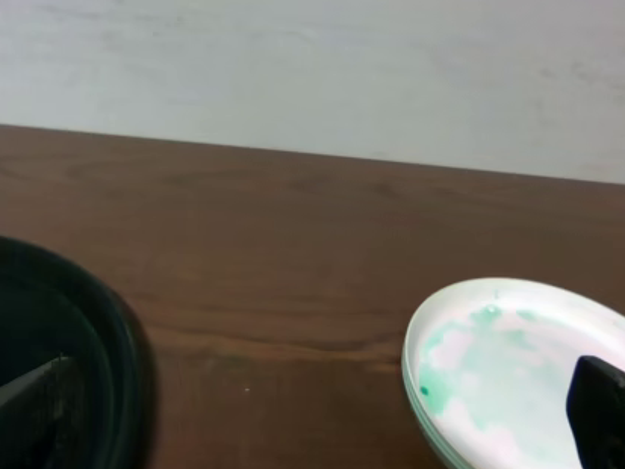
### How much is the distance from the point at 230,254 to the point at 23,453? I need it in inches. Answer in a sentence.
The direct distance between the point at 230,254 and the point at 23,453 works out to 13.3 inches.

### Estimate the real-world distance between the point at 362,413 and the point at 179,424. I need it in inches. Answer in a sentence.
The segment joining the point at 362,413 and the point at 179,424 has a length of 4.1 inches.

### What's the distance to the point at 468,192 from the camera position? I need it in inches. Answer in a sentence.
The distance from the camera to the point at 468,192 comes out to 22.3 inches.

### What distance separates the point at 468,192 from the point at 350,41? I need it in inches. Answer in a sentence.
Going straight from the point at 468,192 to the point at 350,41 covers 8.6 inches.

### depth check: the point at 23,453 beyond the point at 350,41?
No.

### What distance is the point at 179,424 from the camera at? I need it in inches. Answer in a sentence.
The z-distance from the camera to the point at 179,424 is 10.9 inches.

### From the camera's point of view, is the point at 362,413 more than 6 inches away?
Yes.

